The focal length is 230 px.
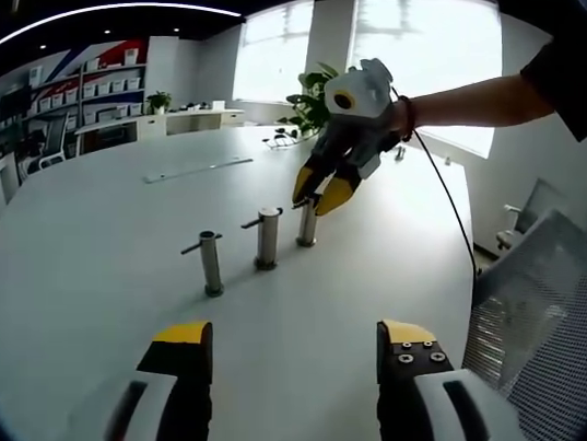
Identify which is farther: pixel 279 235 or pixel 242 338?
pixel 279 235

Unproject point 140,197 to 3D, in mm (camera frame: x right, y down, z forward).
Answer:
(-277, -43, 352)

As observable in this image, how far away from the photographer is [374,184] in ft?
1.840

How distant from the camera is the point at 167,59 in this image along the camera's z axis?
12.306 ft

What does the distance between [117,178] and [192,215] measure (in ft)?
0.979

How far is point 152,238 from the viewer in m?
0.258

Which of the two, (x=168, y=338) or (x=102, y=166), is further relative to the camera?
(x=102, y=166)

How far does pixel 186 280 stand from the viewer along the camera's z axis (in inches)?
8.21

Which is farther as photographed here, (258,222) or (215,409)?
(258,222)

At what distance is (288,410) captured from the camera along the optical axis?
0.378 ft

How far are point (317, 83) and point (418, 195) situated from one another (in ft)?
1.934

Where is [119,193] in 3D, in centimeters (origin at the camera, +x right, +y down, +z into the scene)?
(-34.3, -5.5, 36.0)

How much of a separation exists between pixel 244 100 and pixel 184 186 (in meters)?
4.109

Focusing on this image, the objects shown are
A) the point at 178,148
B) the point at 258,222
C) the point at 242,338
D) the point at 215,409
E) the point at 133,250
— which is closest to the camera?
the point at 215,409

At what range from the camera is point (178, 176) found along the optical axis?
0.462m

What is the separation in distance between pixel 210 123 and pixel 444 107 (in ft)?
12.086

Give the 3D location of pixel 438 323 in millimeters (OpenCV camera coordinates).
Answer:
(152, 106, 188)

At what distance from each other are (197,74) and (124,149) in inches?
209.65

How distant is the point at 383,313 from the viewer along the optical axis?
201 mm

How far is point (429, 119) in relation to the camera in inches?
10.10

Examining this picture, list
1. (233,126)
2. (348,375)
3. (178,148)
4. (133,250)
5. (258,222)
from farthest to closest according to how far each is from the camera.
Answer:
(233,126) → (178,148) → (133,250) → (258,222) → (348,375)

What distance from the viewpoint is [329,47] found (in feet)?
7.781

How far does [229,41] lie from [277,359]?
539.9 centimetres
